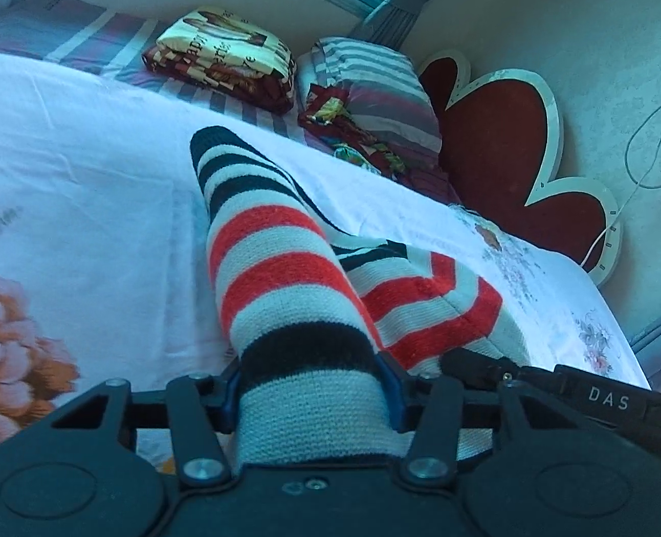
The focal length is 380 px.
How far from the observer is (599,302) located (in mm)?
674

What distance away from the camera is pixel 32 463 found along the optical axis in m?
0.049

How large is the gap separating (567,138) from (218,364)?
4.666 feet

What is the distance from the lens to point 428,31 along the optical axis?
1618mm

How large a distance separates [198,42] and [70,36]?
1.607 feet

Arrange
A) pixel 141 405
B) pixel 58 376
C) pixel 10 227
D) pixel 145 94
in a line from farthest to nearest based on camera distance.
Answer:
pixel 145 94
pixel 10 227
pixel 58 376
pixel 141 405

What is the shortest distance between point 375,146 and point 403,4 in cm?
88.5

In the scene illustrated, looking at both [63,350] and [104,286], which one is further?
[104,286]

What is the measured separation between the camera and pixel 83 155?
262 millimetres

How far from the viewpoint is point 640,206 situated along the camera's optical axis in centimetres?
86.7

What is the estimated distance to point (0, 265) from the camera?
0.552 feet

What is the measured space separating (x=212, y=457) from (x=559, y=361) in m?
0.558

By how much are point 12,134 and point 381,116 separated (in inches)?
46.93

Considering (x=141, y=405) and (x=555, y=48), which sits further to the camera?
(x=555, y=48)

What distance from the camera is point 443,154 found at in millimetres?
1572

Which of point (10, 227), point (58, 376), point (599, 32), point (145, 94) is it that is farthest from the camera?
point (599, 32)

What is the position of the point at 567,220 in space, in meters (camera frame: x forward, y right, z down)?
(1.040, 0.760, -0.154)

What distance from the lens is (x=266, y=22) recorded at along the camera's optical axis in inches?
57.43

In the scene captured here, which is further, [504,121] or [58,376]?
[504,121]

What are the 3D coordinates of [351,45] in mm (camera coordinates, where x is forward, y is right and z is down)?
(1410, 96, -940)

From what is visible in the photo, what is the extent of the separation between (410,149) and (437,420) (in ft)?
4.412

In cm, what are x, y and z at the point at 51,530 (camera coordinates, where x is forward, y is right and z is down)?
(3.6, -4.2, 4.0)

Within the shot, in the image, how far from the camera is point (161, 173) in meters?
0.300
